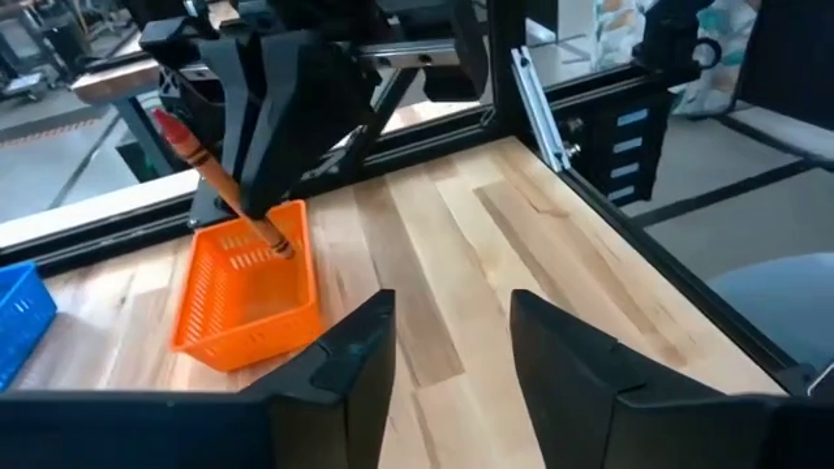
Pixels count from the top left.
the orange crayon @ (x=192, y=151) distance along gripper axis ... 2.5 inches
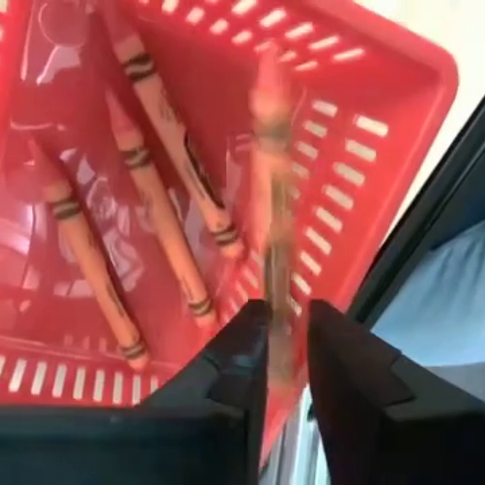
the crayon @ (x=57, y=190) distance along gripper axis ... 1.6 inches
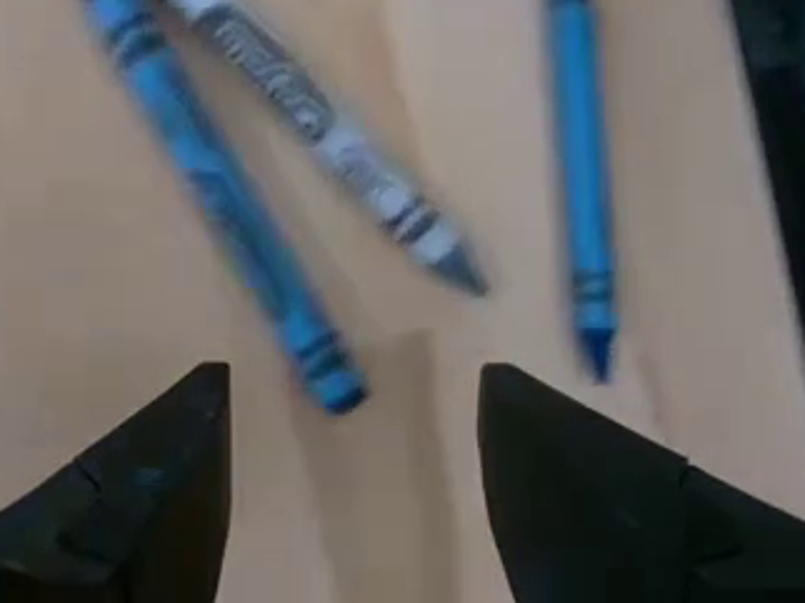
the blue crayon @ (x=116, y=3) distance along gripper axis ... 1.5 inches
